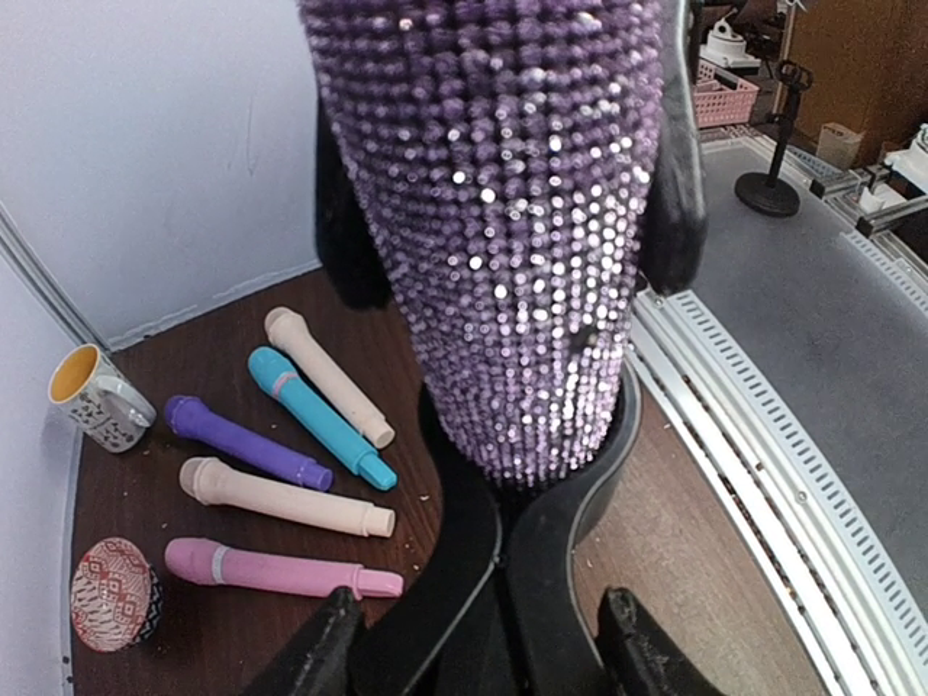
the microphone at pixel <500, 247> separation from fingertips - 7.7 cm
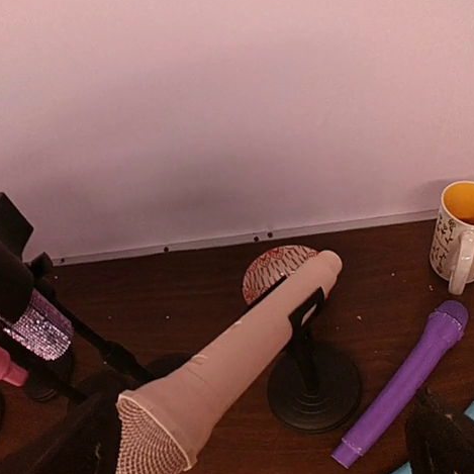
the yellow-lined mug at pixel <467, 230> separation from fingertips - 35.9 cm
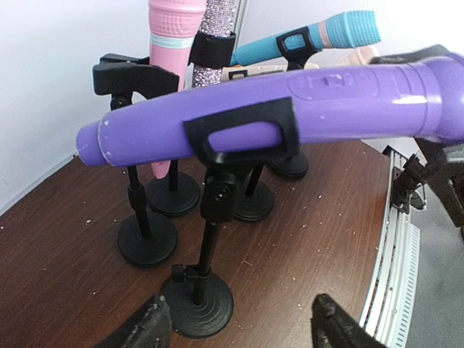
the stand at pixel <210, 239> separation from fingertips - 9.9 cm
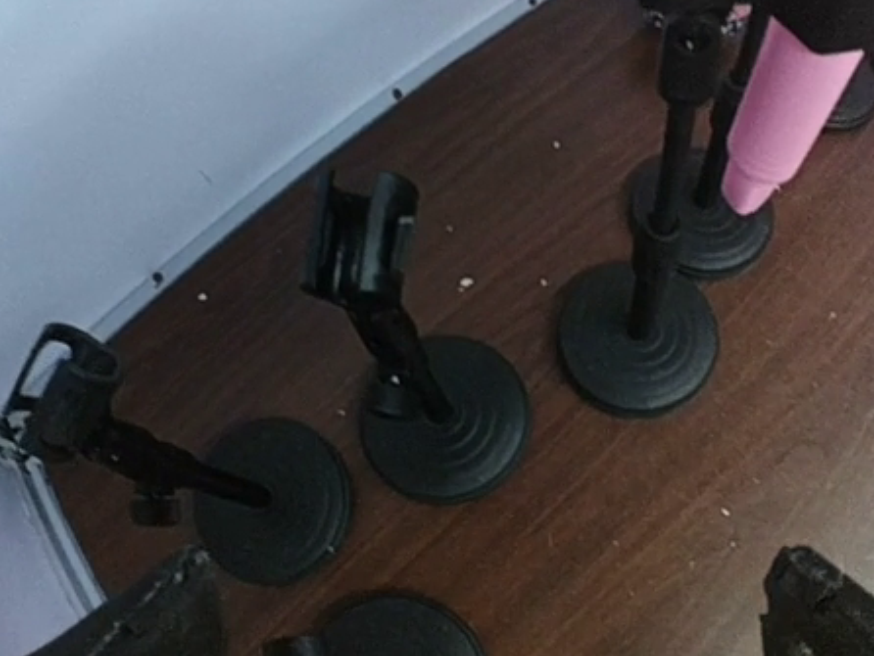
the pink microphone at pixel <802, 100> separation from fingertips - 18.7 cm
